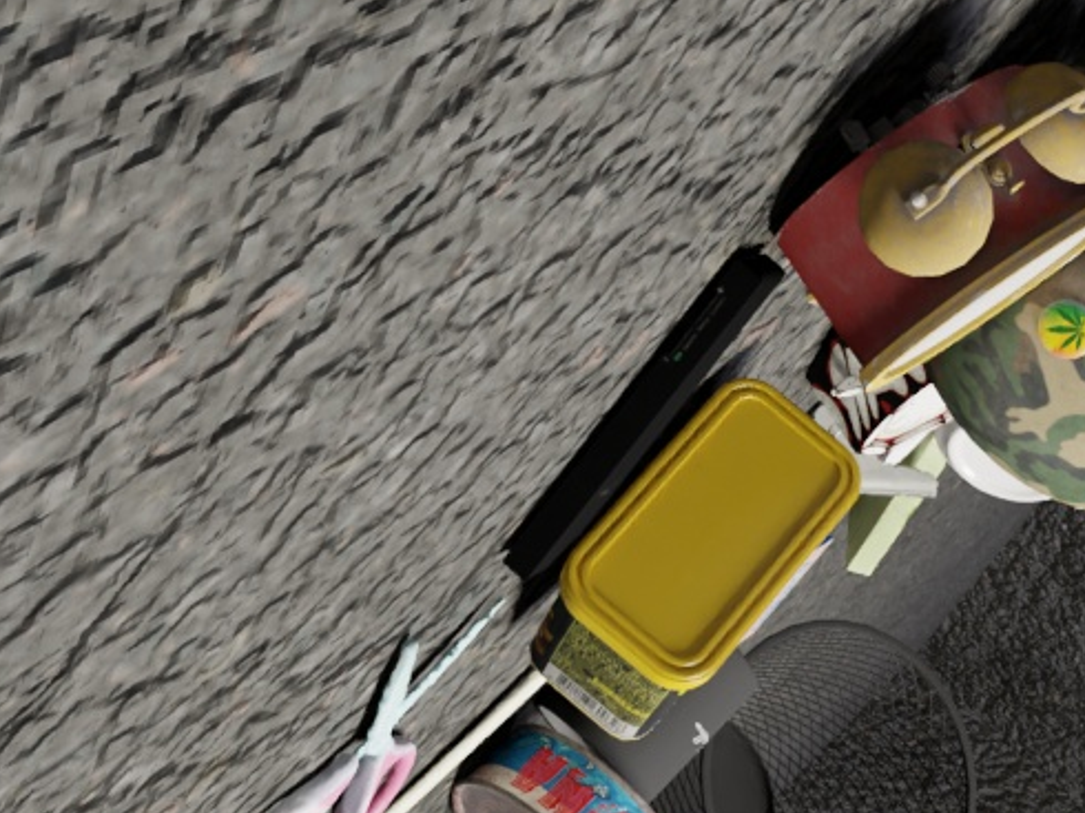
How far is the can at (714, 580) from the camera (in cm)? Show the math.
Opposite edges: (817, 423), (569, 703)
Physical size ≈ 15.6 cm
Size in pixels = √((817 - 569)² + (703 - 423)²) = 374 px
Focal length ≈ 2030 px
Distance from the camera = focal length · physical size / size in pixels = 2030 · 15.6 / 374 = 84.7 cm
